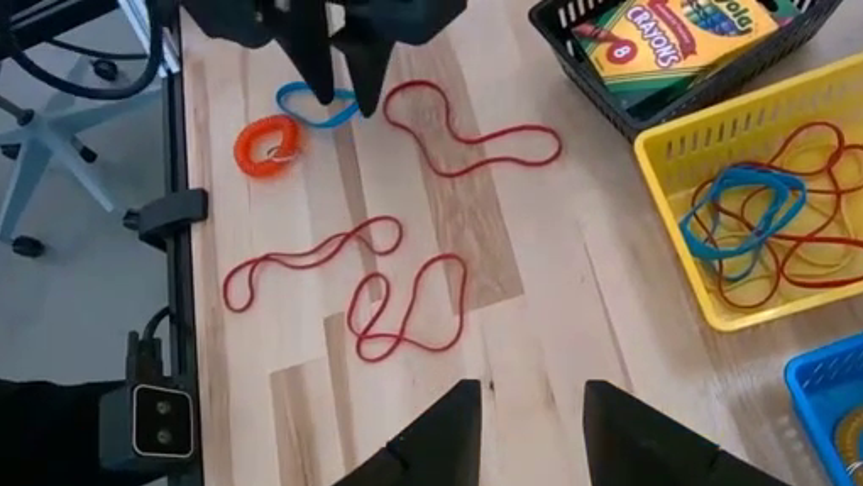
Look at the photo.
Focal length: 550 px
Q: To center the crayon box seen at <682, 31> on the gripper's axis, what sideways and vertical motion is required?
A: 0.11 m right and 0.09 m up
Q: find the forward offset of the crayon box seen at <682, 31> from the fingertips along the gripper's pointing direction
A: around 0.26 m
